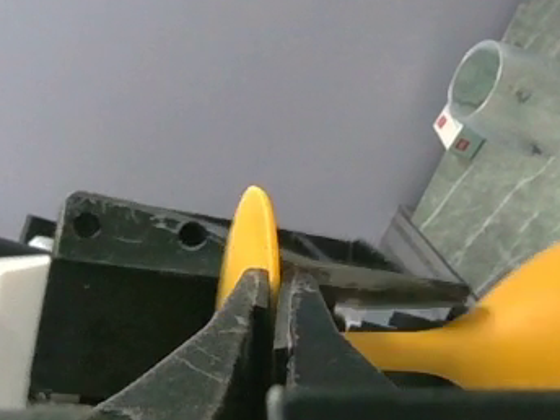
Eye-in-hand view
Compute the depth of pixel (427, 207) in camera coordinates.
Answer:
~81.5 cm
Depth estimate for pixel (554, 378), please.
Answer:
~14.9 cm
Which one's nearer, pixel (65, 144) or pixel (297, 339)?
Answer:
Pixel (297, 339)
